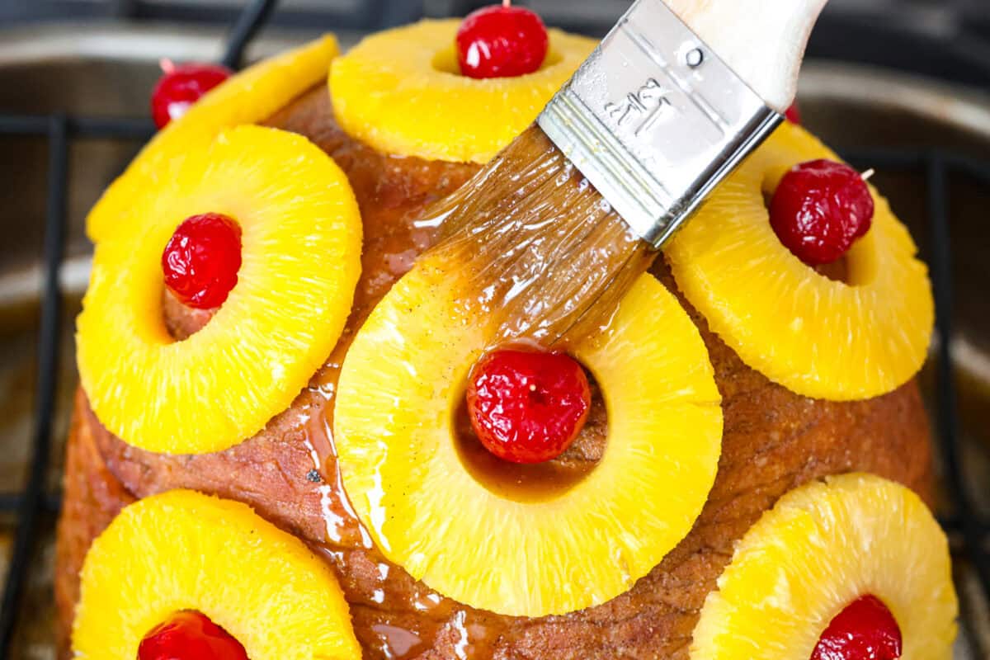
Hey, how wide's the red cherry at 528,403? 23 millimetres
how wide would u say the brush bristle is 42 millimetres
Please work out how wide the pineapple ring at 504,526 is. 80 millimetres
